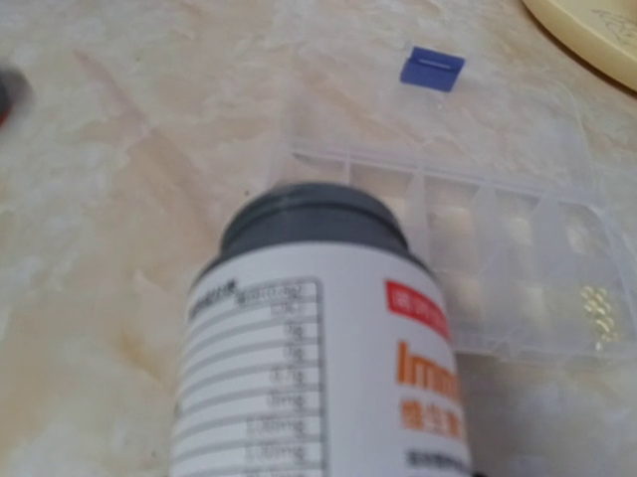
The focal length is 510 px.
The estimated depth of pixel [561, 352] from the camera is 6 inches.
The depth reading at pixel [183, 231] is 6 inches.
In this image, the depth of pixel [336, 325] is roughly 3 inches.
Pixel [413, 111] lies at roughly 8 inches from the camera.
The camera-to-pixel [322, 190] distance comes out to 4 inches.
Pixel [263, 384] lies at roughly 3 inches from the camera.
